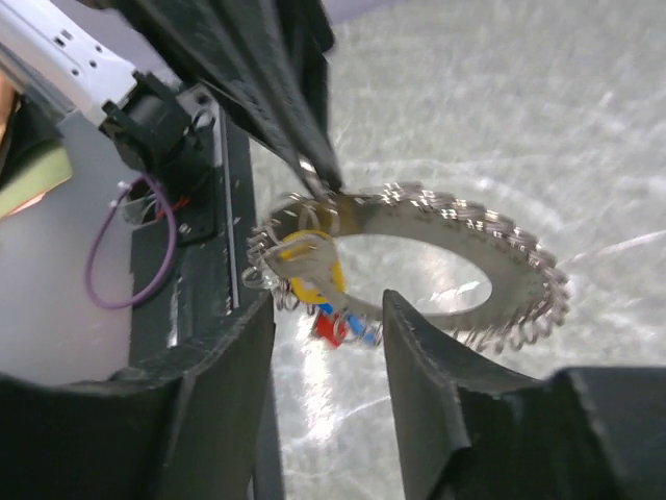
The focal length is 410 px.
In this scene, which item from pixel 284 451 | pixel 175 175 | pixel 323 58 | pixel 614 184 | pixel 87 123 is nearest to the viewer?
pixel 323 58

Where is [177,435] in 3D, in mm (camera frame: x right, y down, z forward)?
(-26, 30, 64)

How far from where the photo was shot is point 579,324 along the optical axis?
1.164 feet

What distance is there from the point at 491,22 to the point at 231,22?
0.574 meters

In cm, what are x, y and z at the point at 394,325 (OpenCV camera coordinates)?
(1.5, 2.2, 11.6)

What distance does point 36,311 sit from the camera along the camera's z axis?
496 millimetres

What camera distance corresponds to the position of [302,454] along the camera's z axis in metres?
0.352

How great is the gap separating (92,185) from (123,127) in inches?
9.23

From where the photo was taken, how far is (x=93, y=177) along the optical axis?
599 millimetres

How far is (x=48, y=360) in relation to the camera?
0.456 metres

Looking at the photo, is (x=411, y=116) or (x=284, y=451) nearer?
(x=284, y=451)

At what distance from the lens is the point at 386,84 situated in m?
0.565

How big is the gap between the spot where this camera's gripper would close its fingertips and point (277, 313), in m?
0.288

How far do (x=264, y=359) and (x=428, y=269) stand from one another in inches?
11.92

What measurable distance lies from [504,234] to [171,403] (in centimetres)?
12.5

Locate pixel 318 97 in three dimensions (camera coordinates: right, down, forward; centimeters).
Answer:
(-0.9, -6.2, 17.0)

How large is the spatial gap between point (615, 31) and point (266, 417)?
0.622 meters

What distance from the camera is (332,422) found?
360 mm

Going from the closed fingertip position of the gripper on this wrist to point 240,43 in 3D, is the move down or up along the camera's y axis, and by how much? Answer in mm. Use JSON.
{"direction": "up", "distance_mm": 85}

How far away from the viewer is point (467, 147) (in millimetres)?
479

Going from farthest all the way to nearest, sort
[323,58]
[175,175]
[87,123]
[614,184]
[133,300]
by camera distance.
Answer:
[87,123]
[175,175]
[133,300]
[614,184]
[323,58]

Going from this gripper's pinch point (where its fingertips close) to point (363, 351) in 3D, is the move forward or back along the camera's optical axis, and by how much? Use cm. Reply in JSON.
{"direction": "forward", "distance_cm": 23.6}

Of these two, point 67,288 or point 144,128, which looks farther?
point 67,288

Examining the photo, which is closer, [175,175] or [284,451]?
[284,451]

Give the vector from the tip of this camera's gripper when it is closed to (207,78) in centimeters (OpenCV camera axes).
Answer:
(-4.9, -8.8, 1.7)

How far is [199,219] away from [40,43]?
0.225 metres

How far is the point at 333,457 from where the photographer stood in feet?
1.133
